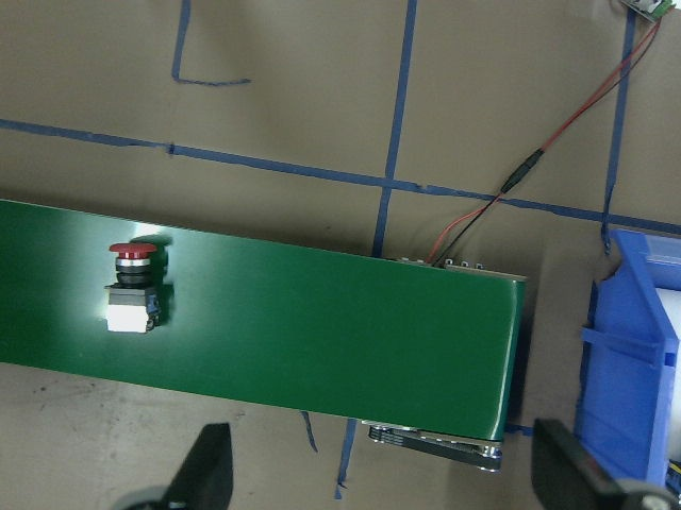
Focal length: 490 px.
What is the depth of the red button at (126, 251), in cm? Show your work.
Physical size ≈ 3.8 cm
Edges: (111, 251), (154, 251)
Apparent size = 154 - 111 = 43 px
Depth = focal length · physical size / apparent size = 490 · 3.8 / 43 = 43.3 cm
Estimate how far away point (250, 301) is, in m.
0.455
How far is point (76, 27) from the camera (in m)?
0.527
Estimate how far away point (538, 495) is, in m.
0.141
